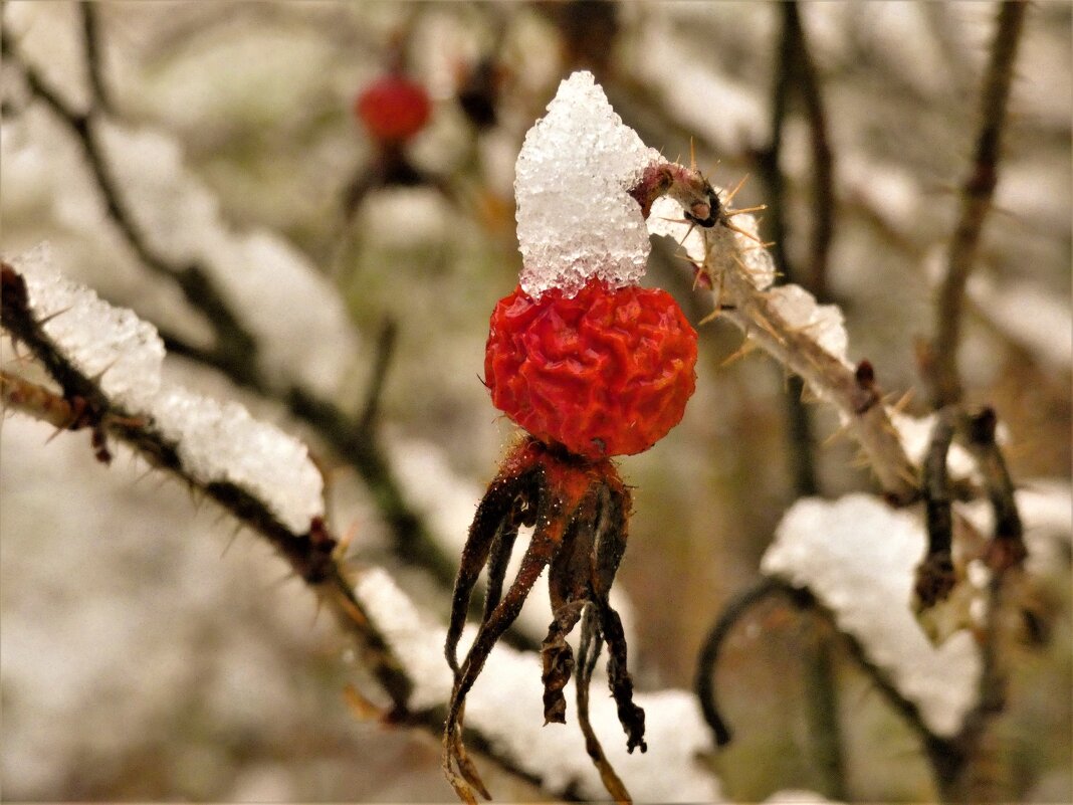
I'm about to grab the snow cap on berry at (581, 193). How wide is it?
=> about 0.4 inches
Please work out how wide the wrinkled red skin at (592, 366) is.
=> about 0.7 inches
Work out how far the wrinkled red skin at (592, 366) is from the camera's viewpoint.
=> about 5.5 inches
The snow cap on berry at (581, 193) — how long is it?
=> about 0.8 inches
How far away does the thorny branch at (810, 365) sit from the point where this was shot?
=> about 6.4 inches
